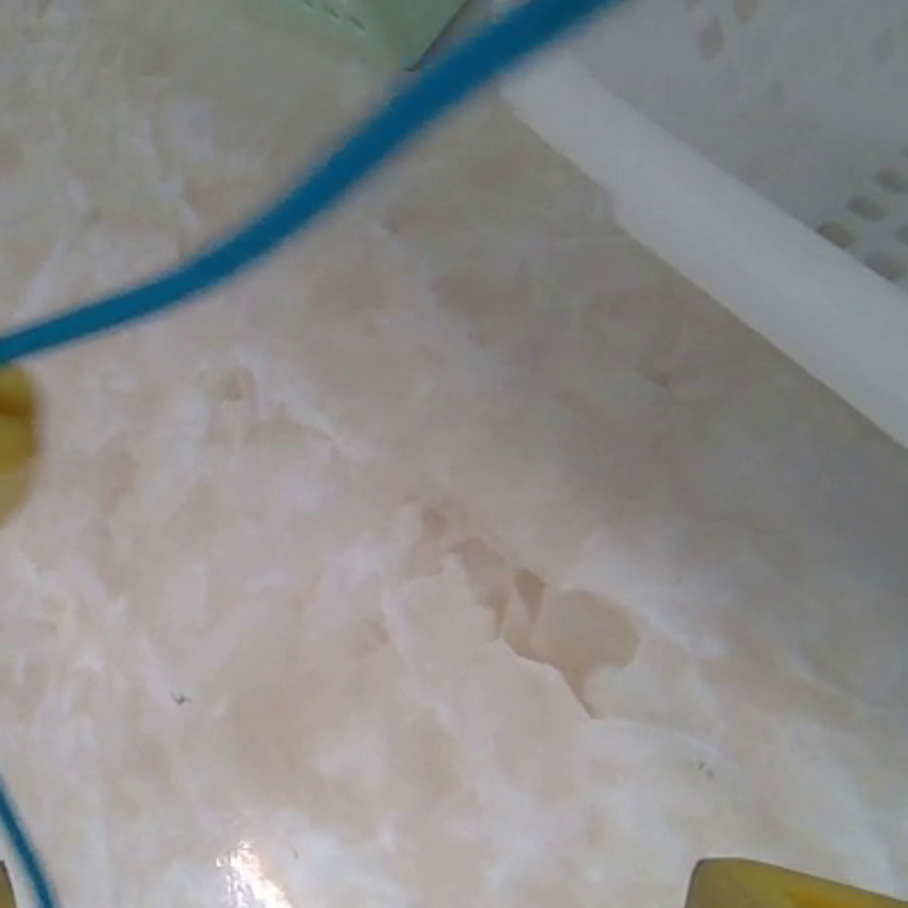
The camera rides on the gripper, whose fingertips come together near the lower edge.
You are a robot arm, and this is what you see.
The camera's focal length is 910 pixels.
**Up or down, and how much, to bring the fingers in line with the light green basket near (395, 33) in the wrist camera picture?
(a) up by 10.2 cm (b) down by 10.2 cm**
(a) up by 10.2 cm

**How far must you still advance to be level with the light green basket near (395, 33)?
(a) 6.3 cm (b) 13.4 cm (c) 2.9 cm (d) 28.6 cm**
(d) 28.6 cm

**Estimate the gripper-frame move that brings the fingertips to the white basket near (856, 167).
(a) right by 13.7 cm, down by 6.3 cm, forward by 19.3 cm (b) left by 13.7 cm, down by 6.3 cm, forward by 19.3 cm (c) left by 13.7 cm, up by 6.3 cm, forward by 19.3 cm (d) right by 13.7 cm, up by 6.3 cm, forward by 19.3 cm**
(d) right by 13.7 cm, up by 6.3 cm, forward by 19.3 cm

